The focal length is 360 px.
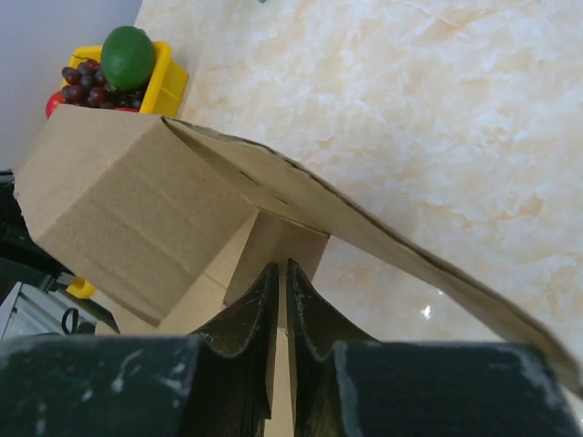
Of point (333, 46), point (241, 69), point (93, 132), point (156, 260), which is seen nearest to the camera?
point (156, 260)

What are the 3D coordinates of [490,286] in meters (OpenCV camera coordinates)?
(0.171, 0.056, 0.305)

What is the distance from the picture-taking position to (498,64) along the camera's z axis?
0.337 m

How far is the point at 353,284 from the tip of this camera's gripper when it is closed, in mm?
228

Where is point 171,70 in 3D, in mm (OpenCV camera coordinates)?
(-173, -218, 512)

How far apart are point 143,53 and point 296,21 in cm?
20.8

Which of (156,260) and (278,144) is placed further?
(278,144)

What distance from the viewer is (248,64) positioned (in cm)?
49.4

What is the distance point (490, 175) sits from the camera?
322 millimetres

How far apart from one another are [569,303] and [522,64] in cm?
21.7

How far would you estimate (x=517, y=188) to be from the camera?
30.9cm

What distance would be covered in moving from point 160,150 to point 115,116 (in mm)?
45

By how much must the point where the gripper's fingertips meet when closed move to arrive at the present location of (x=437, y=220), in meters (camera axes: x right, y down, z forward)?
(0.142, -0.021, 0.187)

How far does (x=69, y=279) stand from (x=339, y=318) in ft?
0.655

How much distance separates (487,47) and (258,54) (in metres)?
0.284

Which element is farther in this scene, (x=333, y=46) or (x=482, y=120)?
(x=333, y=46)

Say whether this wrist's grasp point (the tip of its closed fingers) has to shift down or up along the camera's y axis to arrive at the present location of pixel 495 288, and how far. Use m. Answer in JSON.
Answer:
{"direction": "down", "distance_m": 0.037}

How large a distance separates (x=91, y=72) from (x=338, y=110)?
35.4 centimetres

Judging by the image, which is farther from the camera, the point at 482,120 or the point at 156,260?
the point at 482,120

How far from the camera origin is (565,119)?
0.303 meters

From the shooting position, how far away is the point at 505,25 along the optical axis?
1.121 ft

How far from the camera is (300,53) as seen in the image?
17.87 inches

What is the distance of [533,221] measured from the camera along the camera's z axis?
0.299m

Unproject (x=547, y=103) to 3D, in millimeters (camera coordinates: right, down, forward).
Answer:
(227, -104, 312)

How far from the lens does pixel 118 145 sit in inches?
4.15

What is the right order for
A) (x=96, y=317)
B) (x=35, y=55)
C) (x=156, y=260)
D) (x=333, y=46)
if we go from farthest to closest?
(x=35, y=55) > (x=96, y=317) > (x=333, y=46) > (x=156, y=260)

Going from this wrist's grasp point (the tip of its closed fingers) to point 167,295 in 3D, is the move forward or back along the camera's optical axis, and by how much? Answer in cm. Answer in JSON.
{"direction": "back", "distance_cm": 3.9}
